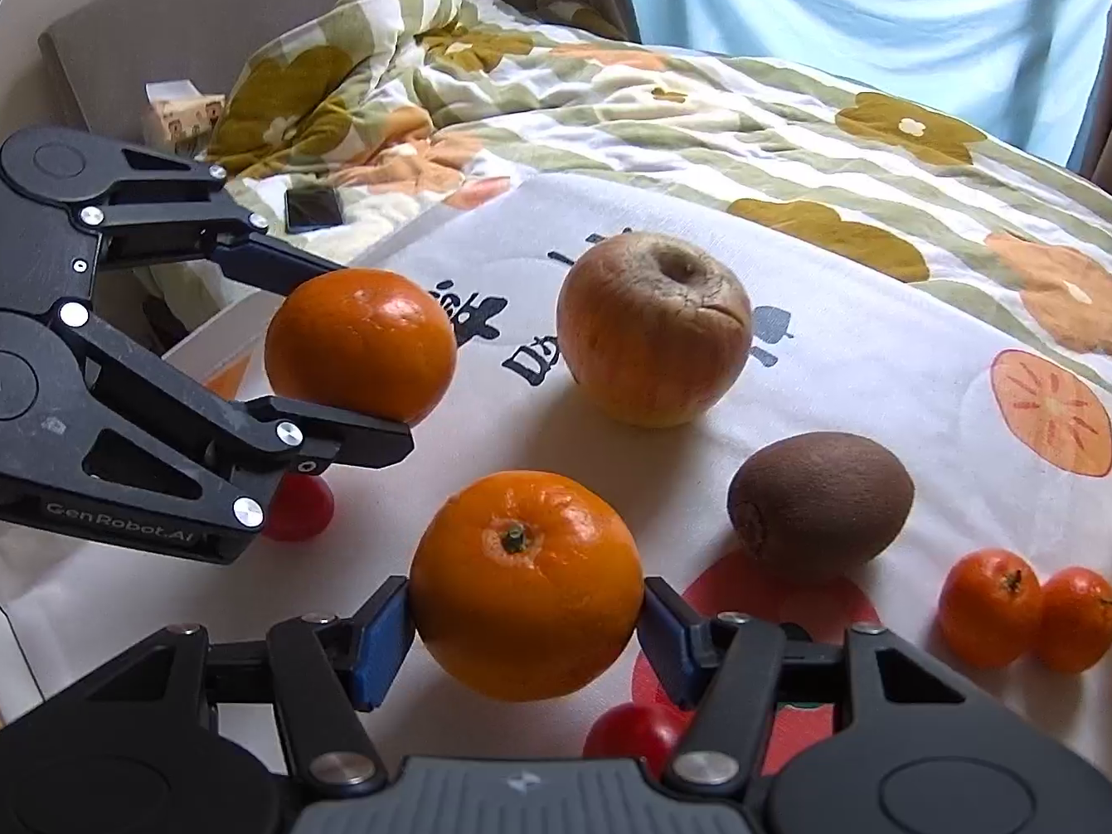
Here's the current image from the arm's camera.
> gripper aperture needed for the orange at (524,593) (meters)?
0.049
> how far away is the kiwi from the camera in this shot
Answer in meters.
0.170
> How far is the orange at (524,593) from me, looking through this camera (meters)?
0.118
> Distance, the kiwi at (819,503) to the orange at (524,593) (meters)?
0.104
